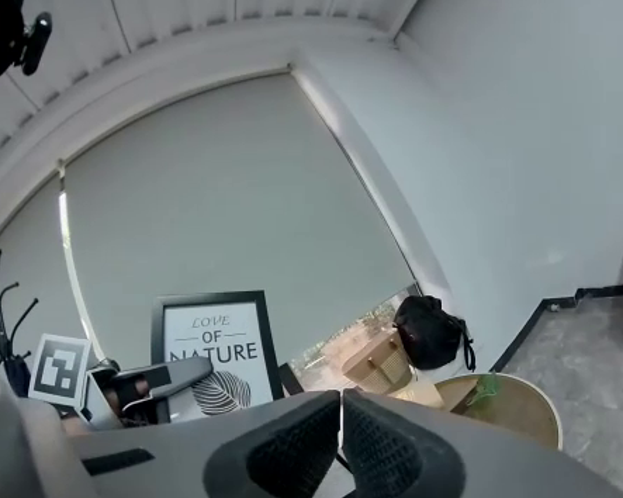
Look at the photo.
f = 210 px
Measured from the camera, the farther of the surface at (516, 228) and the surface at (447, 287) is the surface at (516, 228).
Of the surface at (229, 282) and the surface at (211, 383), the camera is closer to the surface at (211, 383).
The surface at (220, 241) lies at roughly 1.092 m from the camera.
